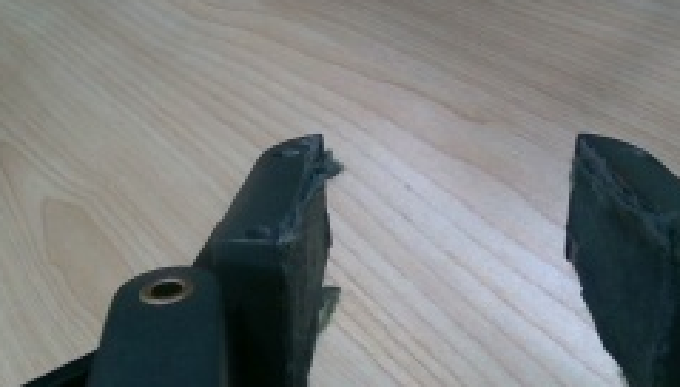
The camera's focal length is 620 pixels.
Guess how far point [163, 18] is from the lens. 315 millimeters.
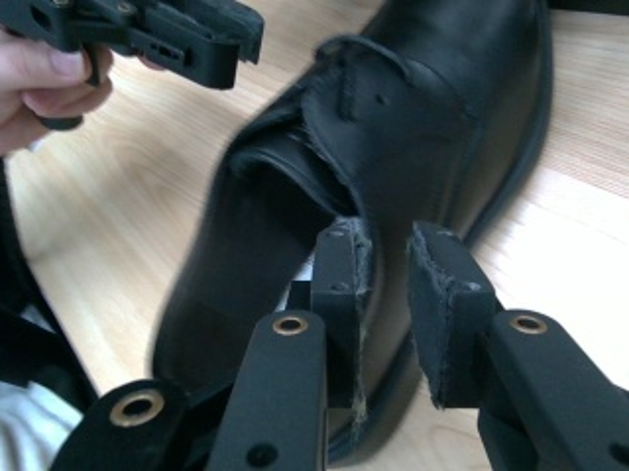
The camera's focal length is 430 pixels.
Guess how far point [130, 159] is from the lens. 374 millimeters.
